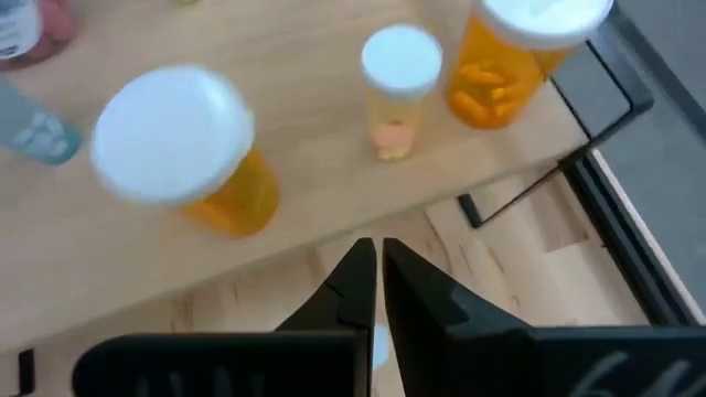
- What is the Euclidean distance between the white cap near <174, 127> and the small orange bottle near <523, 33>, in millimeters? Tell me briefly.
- Looks like 114 millimetres.
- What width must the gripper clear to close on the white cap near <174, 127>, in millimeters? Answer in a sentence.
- It's about 46 millimetres across.
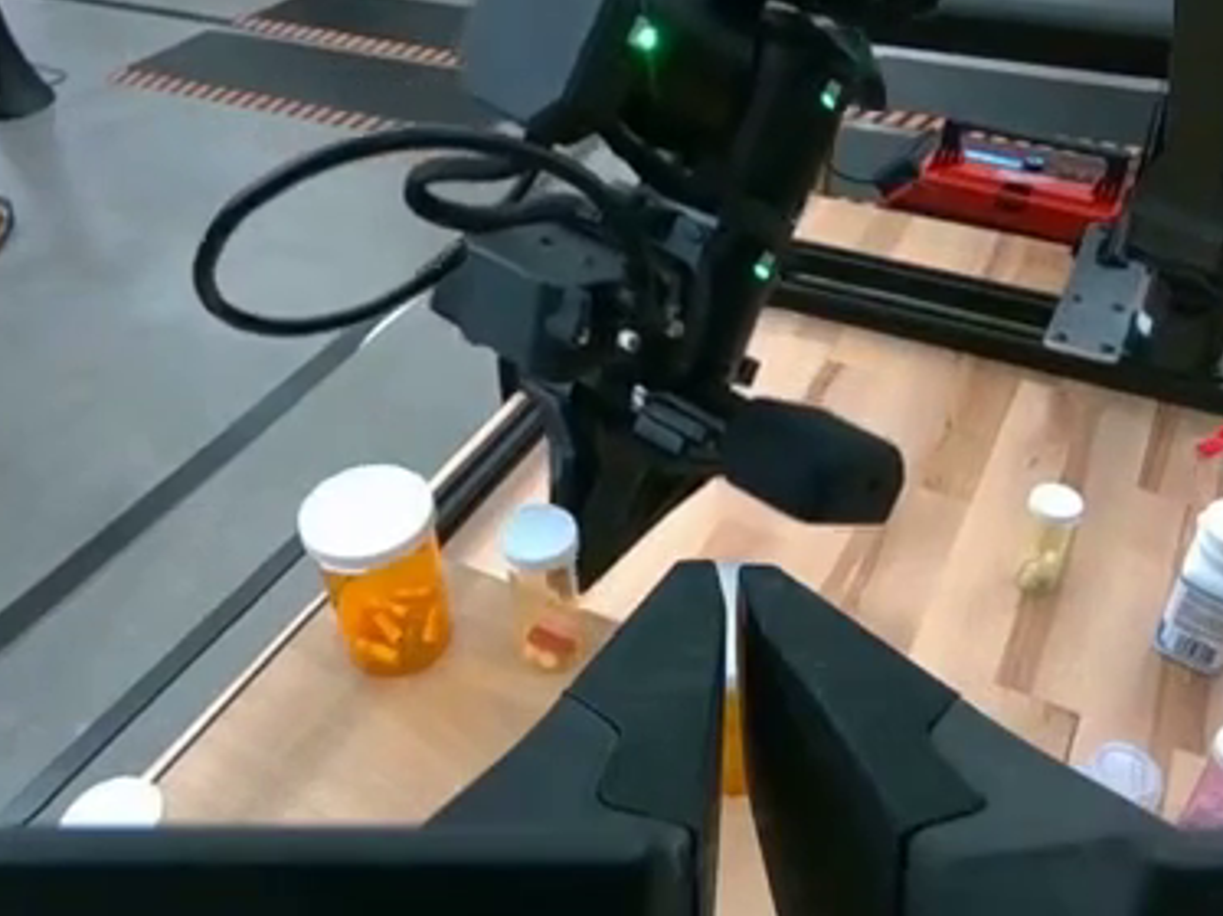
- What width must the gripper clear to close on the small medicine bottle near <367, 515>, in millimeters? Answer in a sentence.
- It's about 39 millimetres across.
